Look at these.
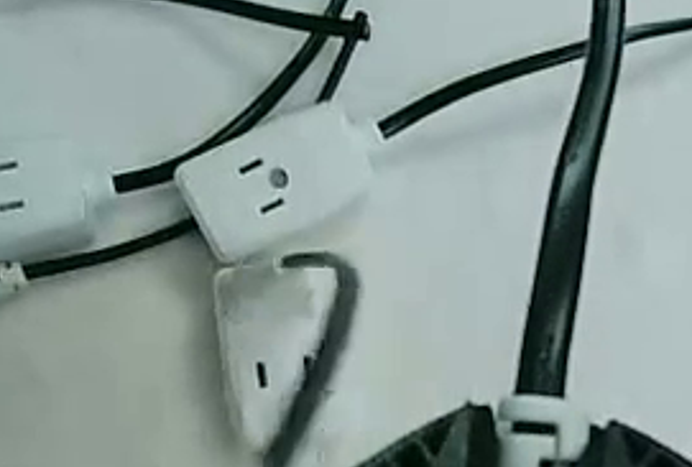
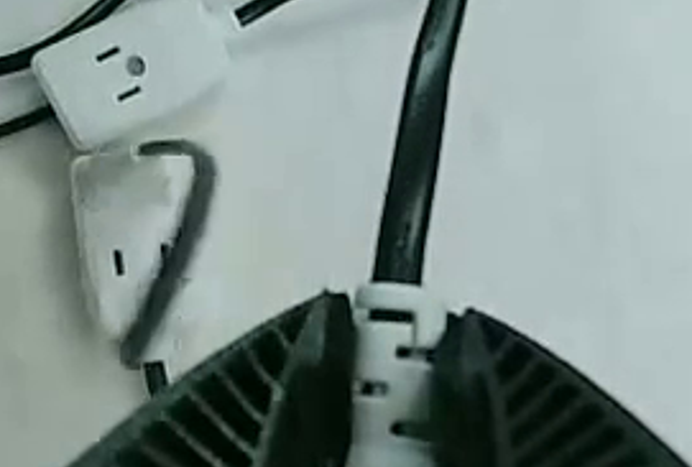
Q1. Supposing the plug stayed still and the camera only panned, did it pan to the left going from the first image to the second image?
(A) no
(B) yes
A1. A

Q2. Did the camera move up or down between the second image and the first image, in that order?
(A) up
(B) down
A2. A

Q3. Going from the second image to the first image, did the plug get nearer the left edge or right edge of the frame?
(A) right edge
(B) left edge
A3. A

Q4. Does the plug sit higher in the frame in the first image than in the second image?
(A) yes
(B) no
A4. B

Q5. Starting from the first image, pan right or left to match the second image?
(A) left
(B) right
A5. B

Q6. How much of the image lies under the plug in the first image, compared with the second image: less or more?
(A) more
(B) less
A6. B

